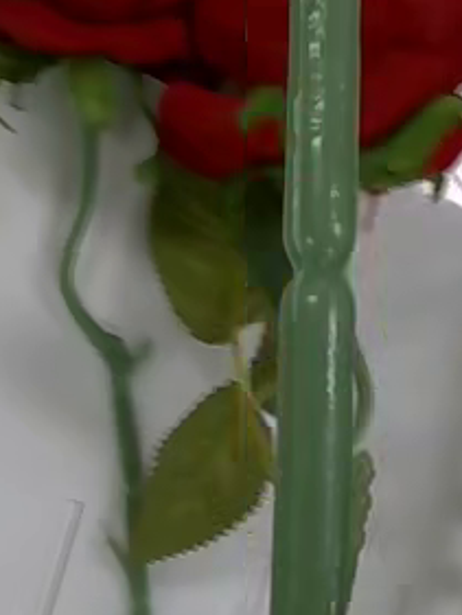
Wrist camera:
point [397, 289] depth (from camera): 11 in
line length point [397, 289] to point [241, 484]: 3 in
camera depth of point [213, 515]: 9 in
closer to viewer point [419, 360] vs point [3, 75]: point [3, 75]
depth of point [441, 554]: 11 in
